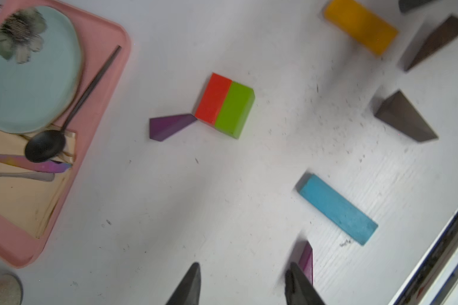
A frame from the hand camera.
<question>gripper to the blue bar near (315, 190): go left or go right?</question>
<answer>right</answer>
<question>How much should the claw move across and up or down to aim at the green block near (238, 103) (centimetres)?</question>
<answer>left 0.5 / up 3.2</answer>
<question>what's the forward distance to the red block near (218, 85) from the fingertips along the approach axis
In centimetres, please. Number only.</question>
<answer>20.7</answer>
<question>how far sideways is the red block near (218, 85) from the tool tip
In centimetres, please.</question>
<answer>left 3.0</answer>
